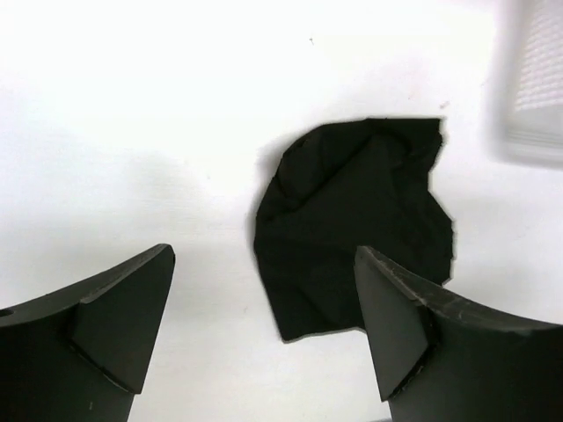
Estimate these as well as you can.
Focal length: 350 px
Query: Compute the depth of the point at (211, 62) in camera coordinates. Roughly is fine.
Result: Its depth is about 36cm.
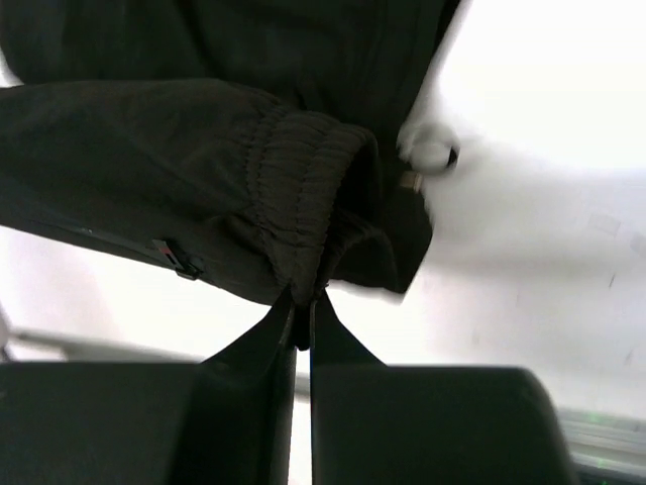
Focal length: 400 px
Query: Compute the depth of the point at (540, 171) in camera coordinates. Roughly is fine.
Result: Its depth is about 23cm.
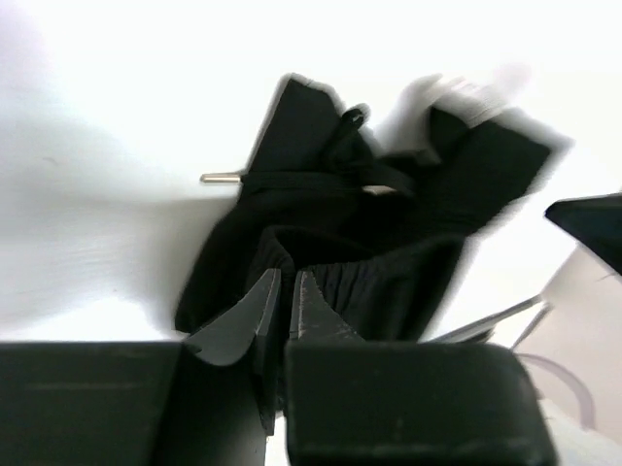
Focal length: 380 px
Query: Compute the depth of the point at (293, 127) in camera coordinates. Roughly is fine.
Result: Its depth is about 24cm.
